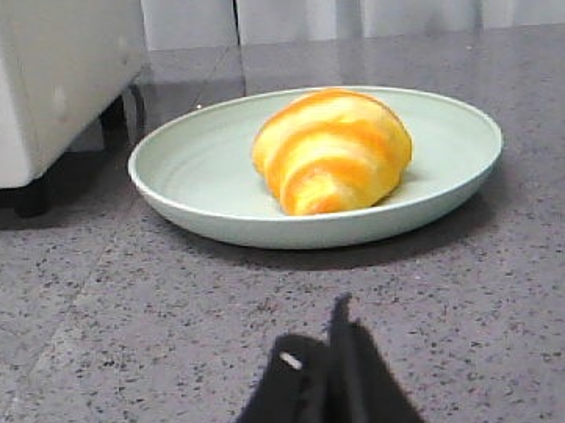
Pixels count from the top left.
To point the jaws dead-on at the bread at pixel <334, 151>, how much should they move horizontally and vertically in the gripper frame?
right: 0.7 centimeters, down: 4.5 centimeters

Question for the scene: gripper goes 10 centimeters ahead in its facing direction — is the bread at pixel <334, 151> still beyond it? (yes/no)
yes

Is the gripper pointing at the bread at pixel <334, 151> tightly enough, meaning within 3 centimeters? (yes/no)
no

